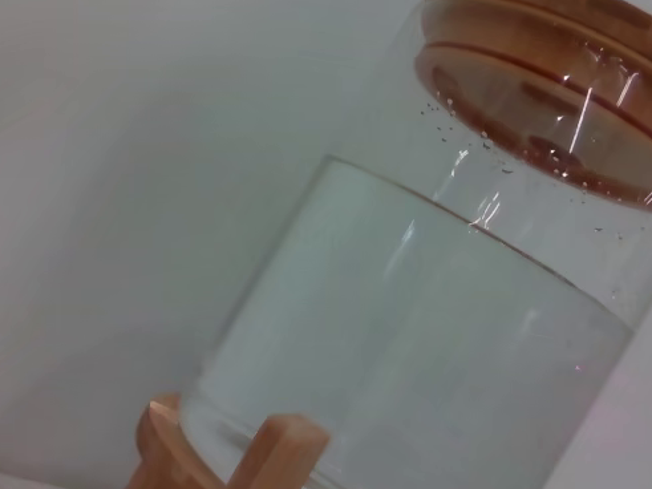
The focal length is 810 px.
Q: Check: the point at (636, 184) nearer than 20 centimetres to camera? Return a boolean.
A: false
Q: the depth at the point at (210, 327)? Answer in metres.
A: That's 0.490 metres.
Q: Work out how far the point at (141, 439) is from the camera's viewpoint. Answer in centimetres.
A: 32.2 centimetres from the camera.
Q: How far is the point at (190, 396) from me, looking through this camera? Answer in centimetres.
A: It's roughly 33.5 centimetres from the lens.
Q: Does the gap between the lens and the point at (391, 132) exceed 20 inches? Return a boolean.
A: false
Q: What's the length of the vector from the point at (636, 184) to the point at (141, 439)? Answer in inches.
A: My estimate is 8.4 inches.
